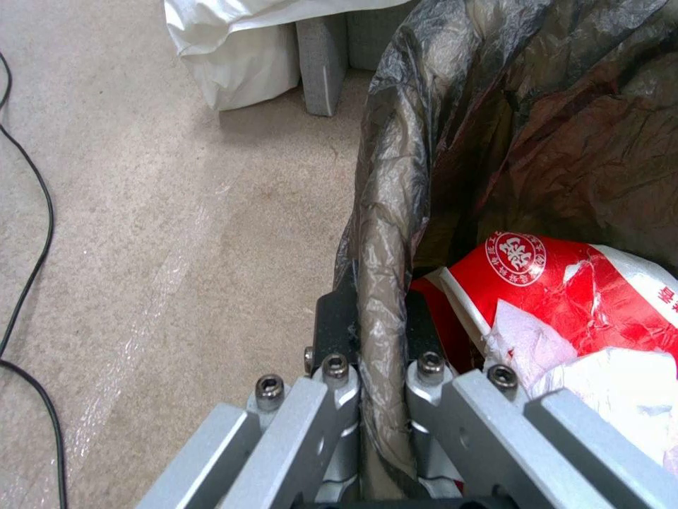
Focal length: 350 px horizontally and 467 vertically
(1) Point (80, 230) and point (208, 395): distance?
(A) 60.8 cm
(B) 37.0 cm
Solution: B
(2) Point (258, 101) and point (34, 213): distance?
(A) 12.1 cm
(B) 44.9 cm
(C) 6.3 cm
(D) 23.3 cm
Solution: B
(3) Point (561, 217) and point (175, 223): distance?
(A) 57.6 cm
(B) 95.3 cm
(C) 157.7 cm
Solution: A
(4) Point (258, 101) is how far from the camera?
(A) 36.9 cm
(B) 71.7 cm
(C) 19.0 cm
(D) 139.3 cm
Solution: B
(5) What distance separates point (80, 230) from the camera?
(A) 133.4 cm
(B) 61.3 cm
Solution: B
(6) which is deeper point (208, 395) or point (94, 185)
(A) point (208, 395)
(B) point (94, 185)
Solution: B
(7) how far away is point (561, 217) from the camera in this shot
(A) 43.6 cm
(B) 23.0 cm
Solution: B
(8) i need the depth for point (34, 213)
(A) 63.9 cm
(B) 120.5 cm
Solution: A
